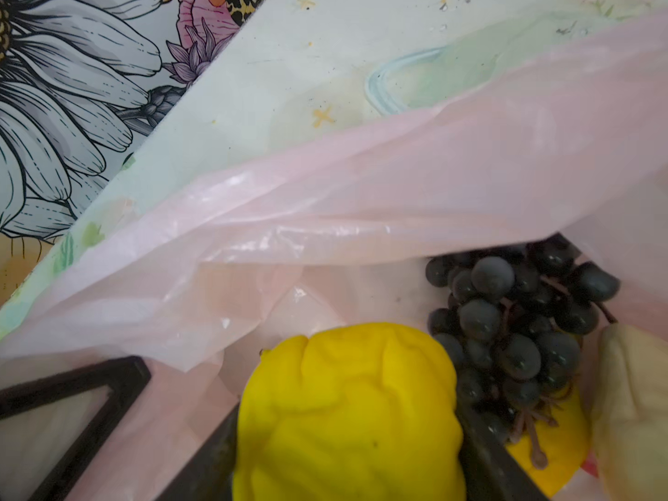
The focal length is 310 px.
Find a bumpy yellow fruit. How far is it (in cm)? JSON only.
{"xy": [348, 429], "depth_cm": 6.9}
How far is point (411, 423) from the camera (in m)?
0.07
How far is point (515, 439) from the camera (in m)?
0.15
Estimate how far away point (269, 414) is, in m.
0.07
